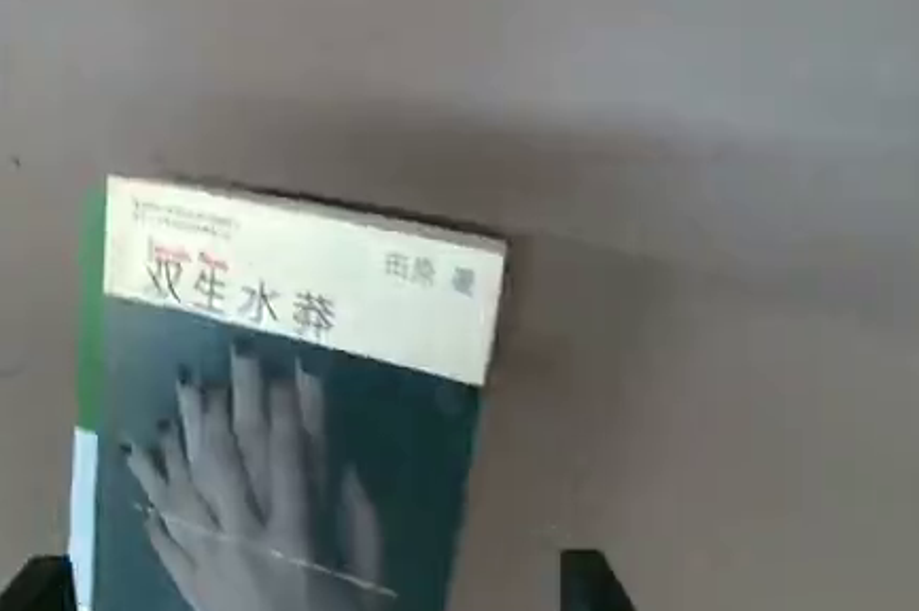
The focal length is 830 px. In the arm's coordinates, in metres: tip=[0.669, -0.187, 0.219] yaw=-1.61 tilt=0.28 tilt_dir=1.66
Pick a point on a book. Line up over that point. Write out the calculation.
Book: at (285, 351)
Going straight down, the gripper lands at: (462, 359)
Error right in the picture ≈ -0.071 m
Error up in the picture ≈ -0.003 m
Picture right, in the arm's axes = (cos(yaw), sin(yaw)) = (cos(-1.61), sin(-1.61)) = (-0.039, -0.999)
Picture up, in the arm's axes = (-sin(yaw), cos(yaw)) = (0.999, -0.039)
Move = error right × picture right + error up × picture up = -0.071 × (-0.039, -0.999) + (-0.003) × (0.999, -0.039) = (0.000, 0.071) m
Goal = tip + move = (0.669, -0.187) + (0.000, 0.071) = (0.669, -0.116) m
Length of the move = √(0.000² + 0.071²) = 0.071 m
Lined up before the move (within 0.02 m)? 0.071 ≥ 0.02, so no
